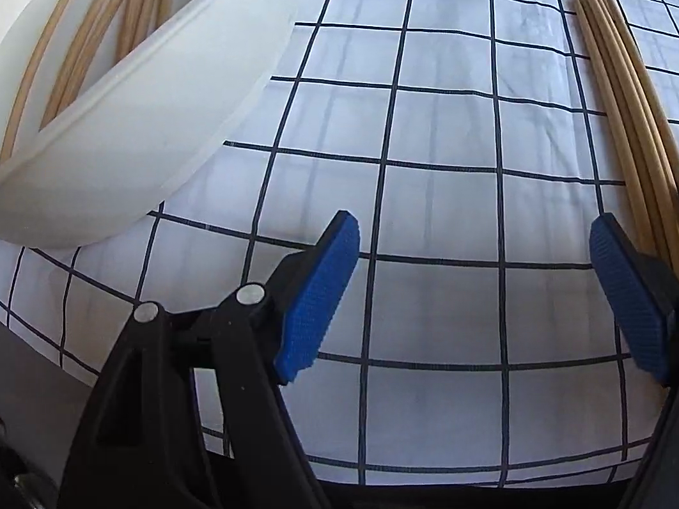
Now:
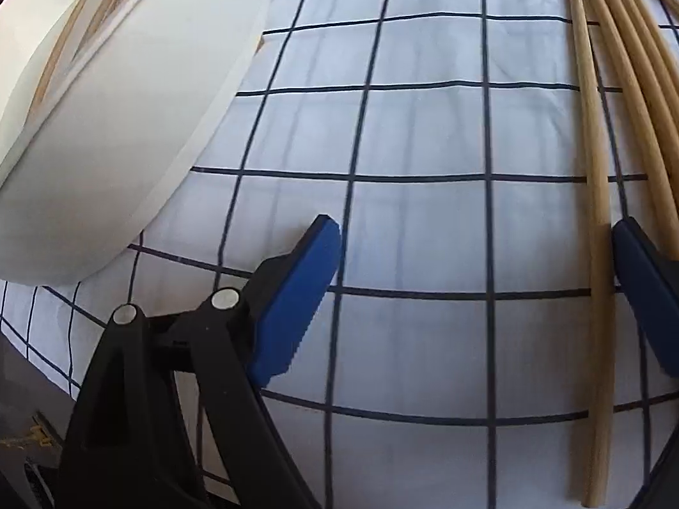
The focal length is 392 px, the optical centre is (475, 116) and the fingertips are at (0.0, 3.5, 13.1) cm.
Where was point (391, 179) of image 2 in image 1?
[419, 165]
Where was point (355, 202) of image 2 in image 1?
[387, 182]
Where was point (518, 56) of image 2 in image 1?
[521, 77]
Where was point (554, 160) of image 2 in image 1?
[549, 163]
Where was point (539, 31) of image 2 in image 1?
[538, 58]
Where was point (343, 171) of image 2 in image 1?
[375, 155]
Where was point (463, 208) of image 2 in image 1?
[479, 193]
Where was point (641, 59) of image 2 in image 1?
[618, 90]
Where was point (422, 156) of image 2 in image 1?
[445, 150]
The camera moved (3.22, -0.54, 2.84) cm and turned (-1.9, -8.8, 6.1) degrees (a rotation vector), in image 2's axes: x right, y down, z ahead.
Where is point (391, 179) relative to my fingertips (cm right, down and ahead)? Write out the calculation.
In image 1: (419, 165)
Lens distortion: small
Corrected for the turn = (419, 165) rotated by (1.9, 8.8, -6.1) degrees = (484, 154)
Shift in x = 484 - 391 = 93 px
Pixels from centre = 484 - 475 = 9 px
Depth = (focal length * move right - pixels from centre * move ahead) / shift = (392 * 3.22 - 9 * 2.84) / 93 = (1262.24 - 25.56) / 93 = 1236.68 / 93 = 13.3 cm
Right of the camera = (x - centre x) * depth / focal length = (391 - 475) * 13.3 / 392 = -2.9 cm
Down from the camera = (y - centre y) * depth / focal length = (179 - 116) * 13.3 / 392 = 2.1 cm
Offset = (right, down, depth) - fingertips = (-2.9, 2.1, 13.3) - (0.0, 3.5, 13.1) = (-2.9, -1.4, 0.2) cm
Would closing now pinch that exact spot? maybe
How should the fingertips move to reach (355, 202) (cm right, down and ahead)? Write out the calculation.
In image 1: (387, 182)
Lens distortion: small
Corrected for the turn = (387, 182) rotated by (1.9, 8.8, -6.1) degrees = (455, 173)
Shift in x = 455 - 355 = 100 px
Pixels from centre = 455 - 475 = -20 px
Depth = (focal length * move right - pixels from centre * move ahead) / shift = (392 * 3.22 - (-20) * 2.84) / 100 = (1262.24 - (-56.8)) / 100 = 1319.04 / 100 = 13.2 cm
Right of the camera ≈ -4.2 cm
Down from the camera ≈ 3.1 cm
Offset = (right, down, depth) - fingertips = (-4.2, 3.1, 13.2) - (0.0, 3.5, 13.1) = (-4.2, -0.4, 0.1) cm
Would closing now pinch that exact spot? maybe
